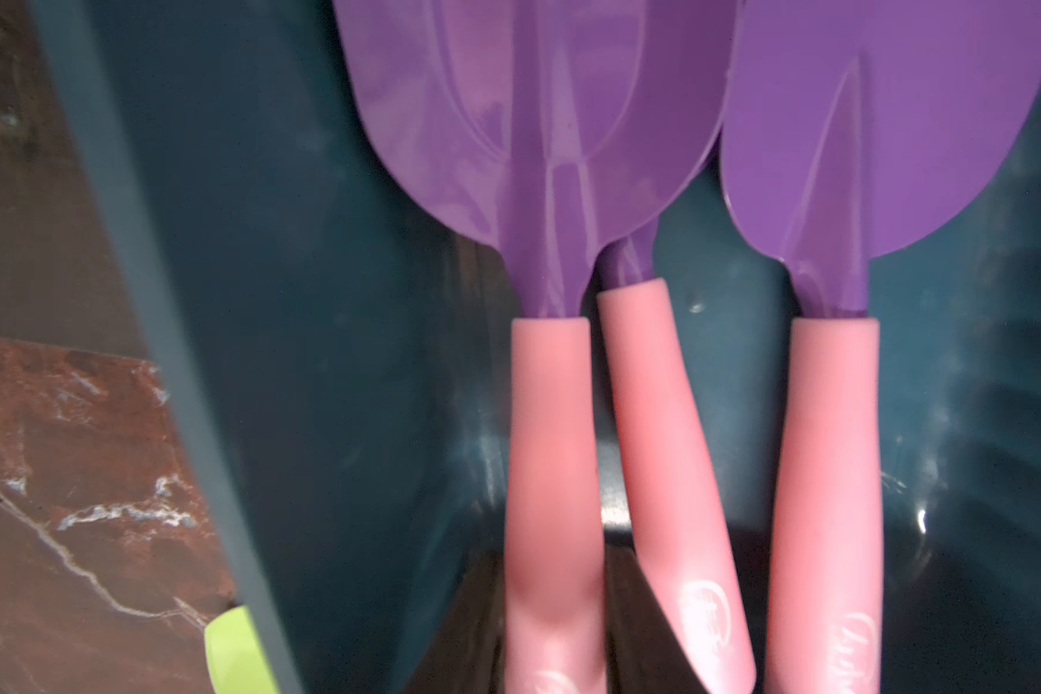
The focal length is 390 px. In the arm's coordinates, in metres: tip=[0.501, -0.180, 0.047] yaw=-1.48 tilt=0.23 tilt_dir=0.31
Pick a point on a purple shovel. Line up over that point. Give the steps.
Purple shovel: at (881, 98)
Where the gripper would land: (554, 569)
Offset right in the picture ≈ 0.068 m
Offset up in the picture ≈ 0.099 m
Picture right, in the arm's axes = (cos(yaw), sin(yaw)) = (cos(-1.48), sin(-1.48)) = (0.091, -0.996)
Picture up, in the arm's axes = (-sin(yaw), cos(yaw)) = (0.996, 0.091)
Move = offset right × picture right + offset up × picture up = 0.068 × (0.091, -0.996) + 0.099 × (0.996, 0.091) = (0.105, -0.059) m
New position = tip + move = (0.501, -0.180) + (0.105, -0.059) = (0.606, -0.239) m
Distance to move = √(0.105² + (-0.059)²) = 0.120 m
Lined up already (within 0.02 m)? 0.120 ≥ 0.02, so no
